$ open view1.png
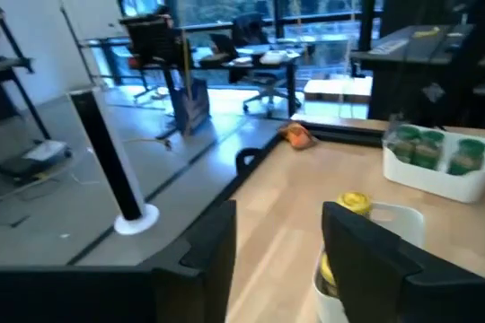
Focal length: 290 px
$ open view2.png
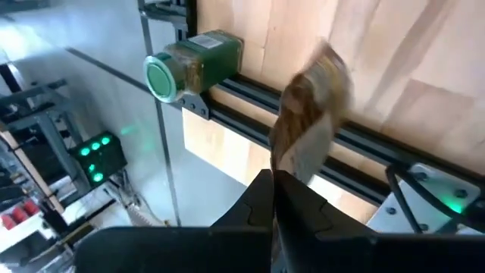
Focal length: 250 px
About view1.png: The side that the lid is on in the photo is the right.
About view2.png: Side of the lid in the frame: left.
